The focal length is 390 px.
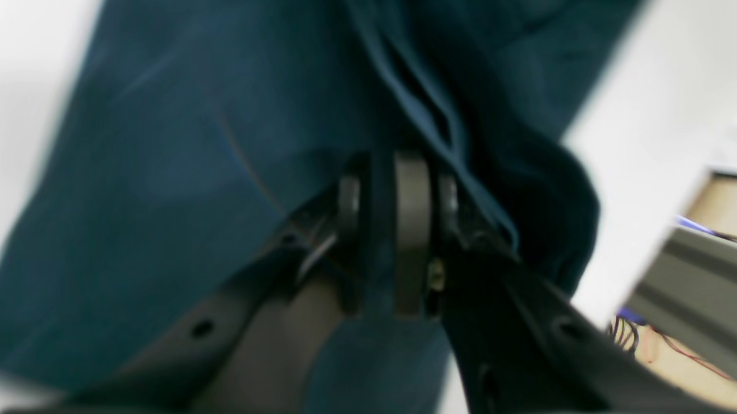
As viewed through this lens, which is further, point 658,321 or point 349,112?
point 658,321

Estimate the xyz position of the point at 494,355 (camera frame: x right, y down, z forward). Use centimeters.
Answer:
(2.4, 2.8, 7.2)

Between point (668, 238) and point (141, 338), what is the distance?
0.278 m

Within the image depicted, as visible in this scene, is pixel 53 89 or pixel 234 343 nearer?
pixel 234 343

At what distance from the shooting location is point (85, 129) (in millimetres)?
135

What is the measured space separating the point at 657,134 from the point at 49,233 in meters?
0.247

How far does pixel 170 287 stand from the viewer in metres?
0.149

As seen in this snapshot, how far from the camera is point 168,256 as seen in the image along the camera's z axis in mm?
148

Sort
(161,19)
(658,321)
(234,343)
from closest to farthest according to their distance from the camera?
(234,343), (161,19), (658,321)

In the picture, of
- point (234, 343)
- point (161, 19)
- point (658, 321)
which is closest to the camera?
point (234, 343)

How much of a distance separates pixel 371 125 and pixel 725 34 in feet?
0.540

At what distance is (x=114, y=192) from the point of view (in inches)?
5.52

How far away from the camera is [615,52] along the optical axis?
0.513ft

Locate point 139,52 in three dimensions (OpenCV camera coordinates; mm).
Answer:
(-75, -51, 133)

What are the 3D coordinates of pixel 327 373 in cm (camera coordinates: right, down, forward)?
(-1.7, 7.1, 16.9)

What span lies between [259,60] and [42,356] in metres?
0.136

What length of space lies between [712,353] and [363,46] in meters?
0.227

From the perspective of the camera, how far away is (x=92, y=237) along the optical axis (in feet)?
0.470

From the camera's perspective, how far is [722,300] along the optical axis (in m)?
0.190

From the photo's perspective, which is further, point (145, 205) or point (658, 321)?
point (658, 321)

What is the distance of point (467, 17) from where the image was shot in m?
0.139

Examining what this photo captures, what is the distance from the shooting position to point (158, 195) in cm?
14.3

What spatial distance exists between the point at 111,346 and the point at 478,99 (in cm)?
16.4
